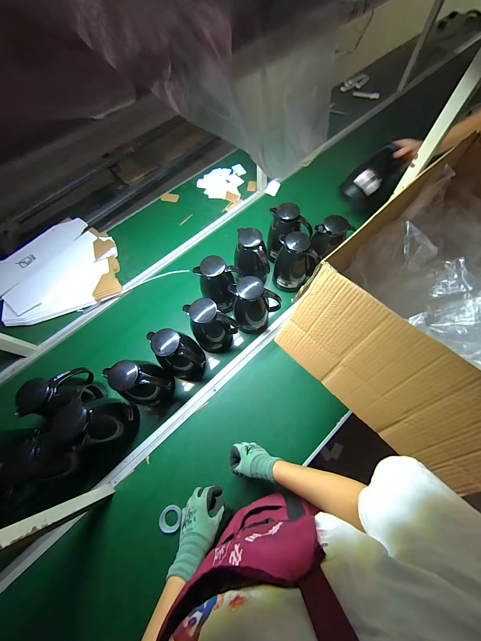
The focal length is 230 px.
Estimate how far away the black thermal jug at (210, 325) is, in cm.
73.5
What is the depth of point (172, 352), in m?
0.65
